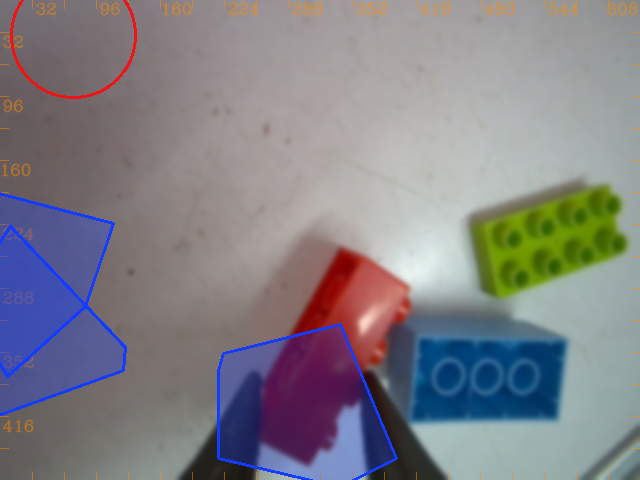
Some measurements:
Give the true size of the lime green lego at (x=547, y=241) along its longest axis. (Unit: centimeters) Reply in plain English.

Around 6.6 centimetres long.

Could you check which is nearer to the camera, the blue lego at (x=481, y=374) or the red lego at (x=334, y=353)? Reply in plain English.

Going with the red lego.

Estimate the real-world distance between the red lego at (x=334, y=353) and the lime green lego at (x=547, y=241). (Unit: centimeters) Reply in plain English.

Best guess: 10.6 centimetres.

